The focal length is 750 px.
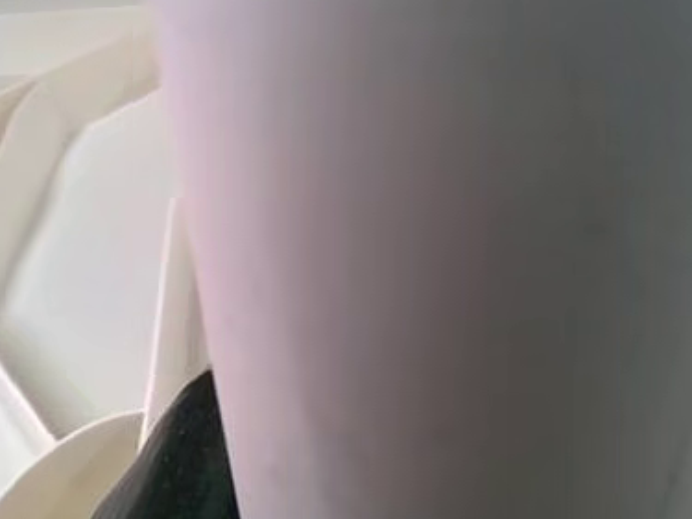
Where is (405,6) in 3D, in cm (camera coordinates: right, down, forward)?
(0.3, -1.4, 4.0)

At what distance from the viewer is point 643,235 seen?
0.147 ft

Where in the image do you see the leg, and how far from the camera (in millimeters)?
(515, 215), 44 millimeters

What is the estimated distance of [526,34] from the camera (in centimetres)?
3.9

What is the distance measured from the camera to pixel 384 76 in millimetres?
42

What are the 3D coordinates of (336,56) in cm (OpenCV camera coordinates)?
(0.0, -1.1, 4.2)

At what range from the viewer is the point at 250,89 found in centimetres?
4.6

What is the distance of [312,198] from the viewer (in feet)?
0.154

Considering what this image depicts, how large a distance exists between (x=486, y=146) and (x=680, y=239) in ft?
0.047

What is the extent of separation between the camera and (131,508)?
6.3 centimetres

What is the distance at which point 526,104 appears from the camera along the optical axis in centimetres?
4.1

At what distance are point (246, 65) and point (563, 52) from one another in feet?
0.061

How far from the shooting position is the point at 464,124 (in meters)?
0.042

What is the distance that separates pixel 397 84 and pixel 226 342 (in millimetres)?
24
